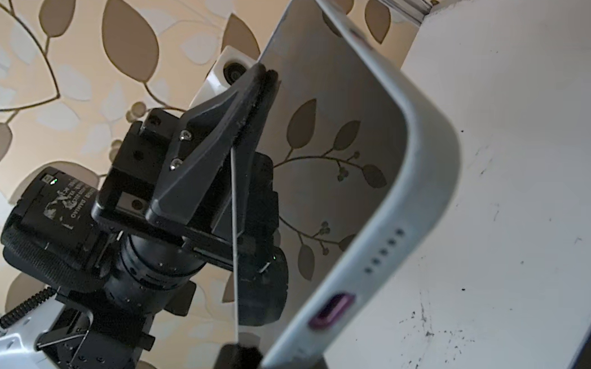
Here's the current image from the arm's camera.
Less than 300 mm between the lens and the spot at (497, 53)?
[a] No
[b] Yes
[a]
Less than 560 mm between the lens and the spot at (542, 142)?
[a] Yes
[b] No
[a]
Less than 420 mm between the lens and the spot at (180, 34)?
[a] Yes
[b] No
[b]
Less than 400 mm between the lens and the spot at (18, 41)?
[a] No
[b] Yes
[a]
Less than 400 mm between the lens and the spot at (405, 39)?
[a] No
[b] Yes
[a]
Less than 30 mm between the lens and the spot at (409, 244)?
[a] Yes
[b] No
[b]
